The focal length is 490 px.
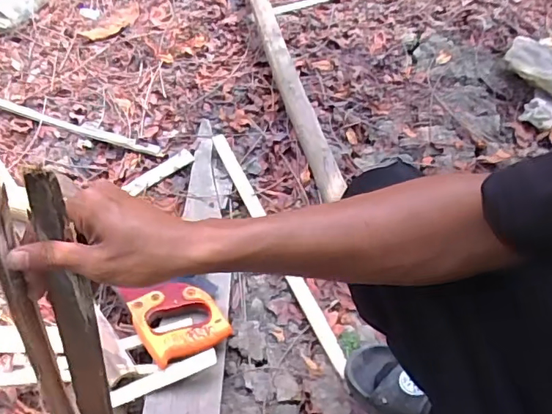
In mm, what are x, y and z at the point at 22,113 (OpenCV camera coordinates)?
(-575, -211, 1039)

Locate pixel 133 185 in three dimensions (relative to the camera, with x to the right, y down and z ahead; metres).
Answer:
(-0.273, -0.042, 0.904)

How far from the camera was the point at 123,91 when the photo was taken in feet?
3.52

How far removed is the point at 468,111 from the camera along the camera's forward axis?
1.12 metres

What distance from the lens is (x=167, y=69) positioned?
43.85 inches

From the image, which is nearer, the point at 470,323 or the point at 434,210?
the point at 434,210

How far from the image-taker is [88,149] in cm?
96.9

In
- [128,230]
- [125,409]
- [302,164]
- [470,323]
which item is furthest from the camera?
[302,164]

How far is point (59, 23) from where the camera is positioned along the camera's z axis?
4.083 ft

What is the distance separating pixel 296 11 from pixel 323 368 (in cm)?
92.0

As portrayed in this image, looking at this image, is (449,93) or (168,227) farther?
(449,93)

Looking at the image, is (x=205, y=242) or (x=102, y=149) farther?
(x=102, y=149)

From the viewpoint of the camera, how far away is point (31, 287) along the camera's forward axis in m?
0.34

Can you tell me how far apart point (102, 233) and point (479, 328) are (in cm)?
34.8

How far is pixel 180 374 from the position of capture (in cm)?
64.5

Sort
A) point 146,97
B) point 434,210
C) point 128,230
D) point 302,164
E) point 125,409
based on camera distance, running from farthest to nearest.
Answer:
point 146,97
point 302,164
point 125,409
point 434,210
point 128,230

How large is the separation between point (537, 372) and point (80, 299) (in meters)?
0.39

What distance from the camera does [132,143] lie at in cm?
96.9

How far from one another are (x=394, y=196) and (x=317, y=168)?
1.823 ft

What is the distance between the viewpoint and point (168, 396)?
25.13 inches

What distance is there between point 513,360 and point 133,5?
4.072ft

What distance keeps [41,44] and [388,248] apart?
1166mm

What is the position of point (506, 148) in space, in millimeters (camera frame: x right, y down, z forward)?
(466, -124, 1075)
